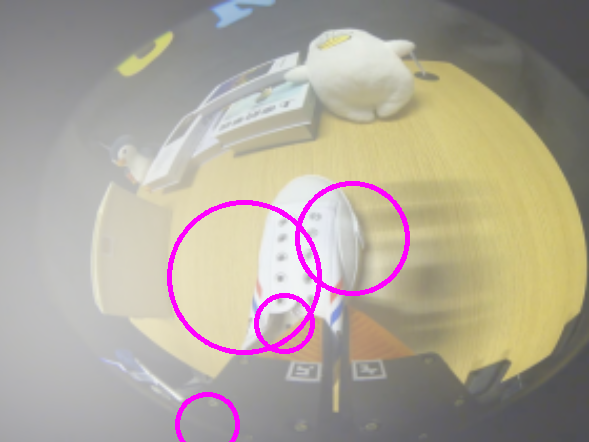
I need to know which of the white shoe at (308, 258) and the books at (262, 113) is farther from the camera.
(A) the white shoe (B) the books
B
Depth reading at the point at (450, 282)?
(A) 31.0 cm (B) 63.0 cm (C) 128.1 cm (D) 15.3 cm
D
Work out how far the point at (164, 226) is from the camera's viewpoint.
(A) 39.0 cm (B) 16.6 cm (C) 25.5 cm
A
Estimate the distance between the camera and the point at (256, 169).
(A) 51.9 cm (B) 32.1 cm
B
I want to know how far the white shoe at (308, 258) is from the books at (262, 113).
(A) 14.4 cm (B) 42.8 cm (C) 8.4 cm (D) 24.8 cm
D
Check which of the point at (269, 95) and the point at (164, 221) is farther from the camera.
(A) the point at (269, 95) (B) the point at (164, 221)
B
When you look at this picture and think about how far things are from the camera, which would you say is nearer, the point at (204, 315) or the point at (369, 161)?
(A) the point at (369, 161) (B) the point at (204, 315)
A
